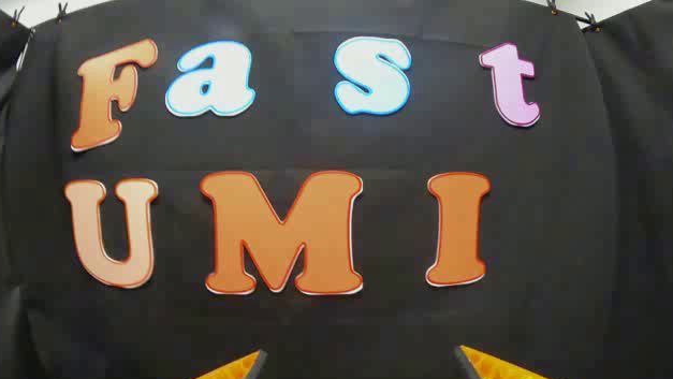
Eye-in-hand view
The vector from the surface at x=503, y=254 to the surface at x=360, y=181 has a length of 425 millimetres.
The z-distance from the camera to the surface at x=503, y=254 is 806 millimetres.
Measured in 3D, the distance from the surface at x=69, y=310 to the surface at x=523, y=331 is 1258 millimetres.
